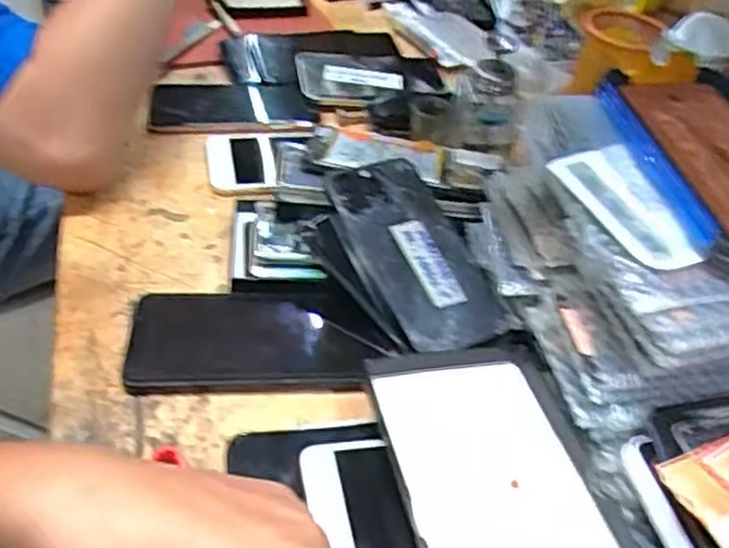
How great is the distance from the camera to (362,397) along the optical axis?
0.45m

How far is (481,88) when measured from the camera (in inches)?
22.92

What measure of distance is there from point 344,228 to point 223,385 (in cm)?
13.1

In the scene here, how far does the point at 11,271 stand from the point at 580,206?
1.921ft

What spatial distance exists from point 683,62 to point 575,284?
0.16 meters

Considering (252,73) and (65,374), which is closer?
(65,374)

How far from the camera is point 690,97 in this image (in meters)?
0.43

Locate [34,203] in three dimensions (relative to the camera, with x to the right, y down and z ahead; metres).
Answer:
(-0.310, -0.068, 0.693)

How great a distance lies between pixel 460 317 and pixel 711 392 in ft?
0.52

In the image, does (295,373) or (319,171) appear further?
(319,171)

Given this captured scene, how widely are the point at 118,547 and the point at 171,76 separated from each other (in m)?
0.53

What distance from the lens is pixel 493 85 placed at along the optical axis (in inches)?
22.65

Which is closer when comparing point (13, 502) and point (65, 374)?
point (13, 502)

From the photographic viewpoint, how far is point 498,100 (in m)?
0.58

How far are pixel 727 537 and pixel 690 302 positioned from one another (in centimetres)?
10.6

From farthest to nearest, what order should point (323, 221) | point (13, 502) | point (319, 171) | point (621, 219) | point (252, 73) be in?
point (252, 73) > point (319, 171) > point (323, 221) > point (621, 219) > point (13, 502)

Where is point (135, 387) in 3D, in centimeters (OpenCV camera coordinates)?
(-13.5, 6.6, 44.2)

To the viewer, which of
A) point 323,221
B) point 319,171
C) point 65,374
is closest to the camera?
point 65,374

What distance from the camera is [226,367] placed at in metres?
0.45

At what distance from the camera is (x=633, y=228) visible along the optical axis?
1.205 ft

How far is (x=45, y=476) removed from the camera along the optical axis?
0.862 feet

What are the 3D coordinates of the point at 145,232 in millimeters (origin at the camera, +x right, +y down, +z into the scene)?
(-160, -31, 538)

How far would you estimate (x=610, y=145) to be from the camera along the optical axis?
16.32 inches
